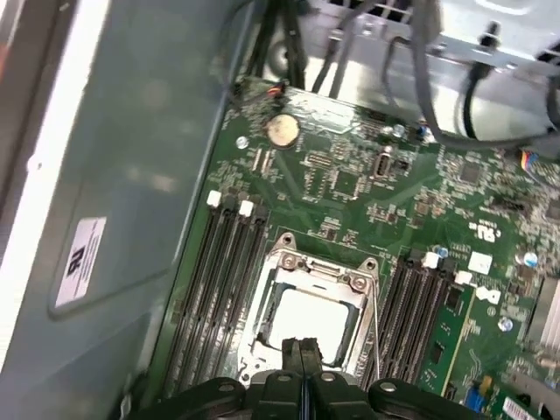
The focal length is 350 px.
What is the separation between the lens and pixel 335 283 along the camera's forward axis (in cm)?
21.7

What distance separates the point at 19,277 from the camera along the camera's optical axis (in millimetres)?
77

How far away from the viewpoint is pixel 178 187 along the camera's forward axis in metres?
0.192

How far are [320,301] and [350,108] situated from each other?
12.5 cm

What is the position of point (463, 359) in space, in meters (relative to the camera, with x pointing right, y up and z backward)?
(0.119, -0.093, -0.220)

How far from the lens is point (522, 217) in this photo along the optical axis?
0.219 m

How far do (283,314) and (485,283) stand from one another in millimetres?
130

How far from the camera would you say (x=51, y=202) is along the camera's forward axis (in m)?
0.078

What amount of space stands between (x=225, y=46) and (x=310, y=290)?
0.153m

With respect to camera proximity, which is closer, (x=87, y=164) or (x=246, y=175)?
(x=87, y=164)

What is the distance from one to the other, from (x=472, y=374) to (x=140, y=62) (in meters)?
0.253

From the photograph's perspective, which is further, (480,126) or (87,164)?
(480,126)

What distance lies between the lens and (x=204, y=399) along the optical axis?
96mm

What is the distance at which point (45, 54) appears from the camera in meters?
0.077

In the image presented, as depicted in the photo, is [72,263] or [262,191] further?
[262,191]

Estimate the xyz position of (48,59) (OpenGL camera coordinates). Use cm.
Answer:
(-5.1, 3.4, -7.7)

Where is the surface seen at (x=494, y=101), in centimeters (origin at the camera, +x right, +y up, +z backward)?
(14.7, 7.6, -23.3)

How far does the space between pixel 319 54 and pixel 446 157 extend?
0.110 meters

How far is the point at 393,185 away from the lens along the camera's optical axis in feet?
0.730

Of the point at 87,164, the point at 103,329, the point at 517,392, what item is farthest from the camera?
the point at 517,392

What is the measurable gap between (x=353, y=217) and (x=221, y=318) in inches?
4.22

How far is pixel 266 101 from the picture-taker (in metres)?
0.226

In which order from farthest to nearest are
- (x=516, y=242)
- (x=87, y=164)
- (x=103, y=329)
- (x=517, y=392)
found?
(x=516, y=242), (x=517, y=392), (x=103, y=329), (x=87, y=164)
